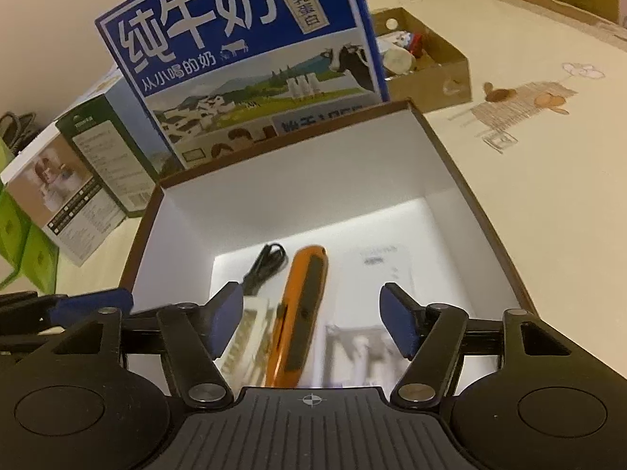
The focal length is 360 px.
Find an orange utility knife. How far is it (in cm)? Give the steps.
Position in the image: (301, 304)
Edges: (277, 312), (316, 322)
Size in pixels = sqrt((316 - 277)^2 + (322 - 312)^2) = 40 px
Real size ≈ 3.3 cm
Depth = focal length * real size / size in pixels = 360 * 3.3 / 40 = 29.7 cm
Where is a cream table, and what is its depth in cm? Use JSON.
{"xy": [574, 208], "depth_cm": 28.4}
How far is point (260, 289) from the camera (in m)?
0.342
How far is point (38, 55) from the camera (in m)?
0.827
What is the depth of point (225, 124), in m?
0.322
